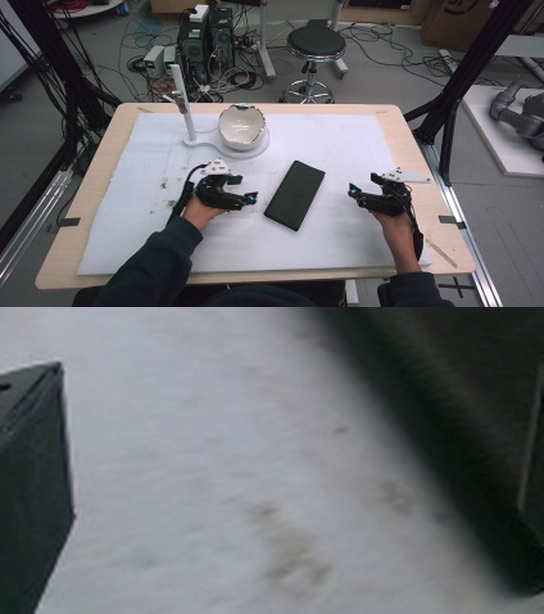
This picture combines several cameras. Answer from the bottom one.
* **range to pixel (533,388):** 16.7 centimetres
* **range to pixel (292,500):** 15.5 centimetres
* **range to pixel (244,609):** 13.8 centimetres
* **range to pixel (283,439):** 16.4 centimetres
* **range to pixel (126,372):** 16.3 centimetres
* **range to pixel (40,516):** 8.9 centimetres
